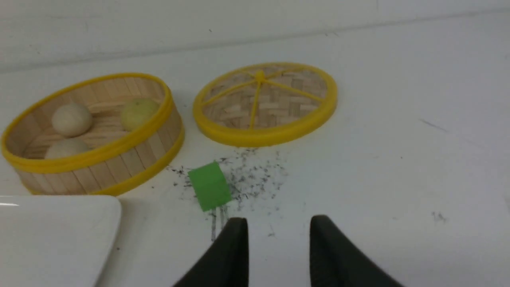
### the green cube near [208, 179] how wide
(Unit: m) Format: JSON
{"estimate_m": 0.035}

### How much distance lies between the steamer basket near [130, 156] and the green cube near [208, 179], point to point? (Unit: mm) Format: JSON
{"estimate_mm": 108}

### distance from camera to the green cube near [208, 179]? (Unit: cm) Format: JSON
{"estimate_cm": 38.9}

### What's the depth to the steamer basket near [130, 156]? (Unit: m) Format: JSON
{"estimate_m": 0.428}

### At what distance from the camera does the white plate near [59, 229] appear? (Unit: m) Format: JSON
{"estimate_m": 0.403}

